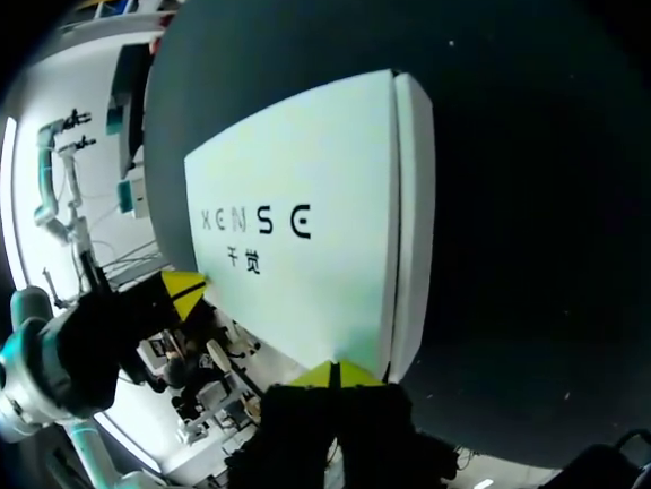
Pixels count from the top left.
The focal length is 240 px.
**please estimate depth for the point at (180, 385)**
190.5 centimetres from the camera.

**depth from camera for the point at (161, 285)**
The camera is 16.8 centimetres from the point at (161, 285).

**How long would a straight line from the point at (161, 285) to the point at (267, 289) be?**
Somewhere around 11.4 centimetres.

**How far into the scene is the point at (407, 383), counting from the camera?**
14.5 centimetres from the camera.

**I want to know how far the point at (317, 145) is from the camera.**
The depth is 9.3 centimetres.

**Please determine whether the point at (393, 296) is closer to the camera than the point at (267, 289).**
yes

**Estimate depth: the point at (174, 146).**
Its depth is about 31.2 centimetres.

**How far is the point at (174, 146) from the point at (393, 296)?**
Estimated: 40.2 centimetres.

